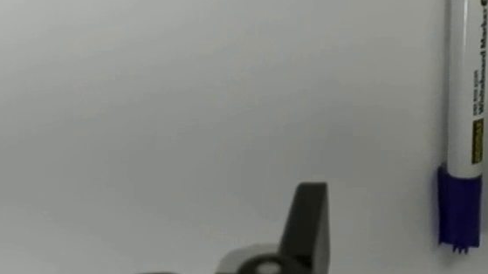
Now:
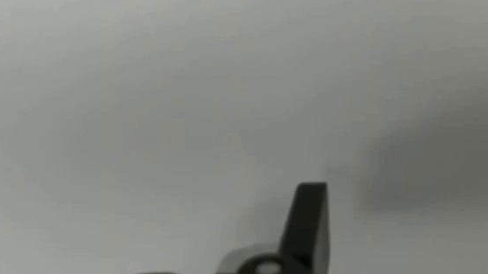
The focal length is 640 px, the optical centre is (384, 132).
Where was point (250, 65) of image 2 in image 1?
[224, 21]
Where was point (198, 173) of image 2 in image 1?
[192, 95]
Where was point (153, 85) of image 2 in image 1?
[158, 37]
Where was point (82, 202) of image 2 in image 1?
[114, 119]
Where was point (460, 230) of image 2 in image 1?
[372, 125]
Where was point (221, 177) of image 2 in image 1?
[208, 98]
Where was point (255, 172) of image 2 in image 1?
[231, 93]
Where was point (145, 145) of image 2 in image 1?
[155, 78]
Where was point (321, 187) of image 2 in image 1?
on the gripper
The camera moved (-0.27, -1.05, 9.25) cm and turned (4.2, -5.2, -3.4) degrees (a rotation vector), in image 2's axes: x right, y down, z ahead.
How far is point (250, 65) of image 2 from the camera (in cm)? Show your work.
Same point in image 1: (224, 21)
Lens distortion: small
Corrected for the turn = (224, 21) rotated by (-4.2, 5.2, 3.4) degrees = (291, 63)
Shift in x = 291 - 250 = 41 px
Pixels from centre = 291 - 384 = -93 px
Depth = (focal length * move right - pixels from centre * move ahead) / shift = (640 * (-0.27) - (-93) * 9.25) / 41 = (-172.8 - (-860.25)) / 41 = 687.45 / 41 = 16.8 cm
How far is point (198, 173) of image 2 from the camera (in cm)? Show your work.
Same point in image 1: (192, 95)
Lens distortion: small
Corrected for the turn = (192, 95) rotated by (-4.2, 5.2, 3.4) degrees = (255, 133)
Shift in x = 255 - 198 = 57 px
Pixels from centre = 255 - 384 = -129 px
Depth = (focal length * move right - pixels from centre * move ahead) / shift = (640 * (-0.27) - (-129) * 9.25) / 57 = (-172.8 - (-1193.25)) / 57 = 1020.45 / 57 = 17.9 cm
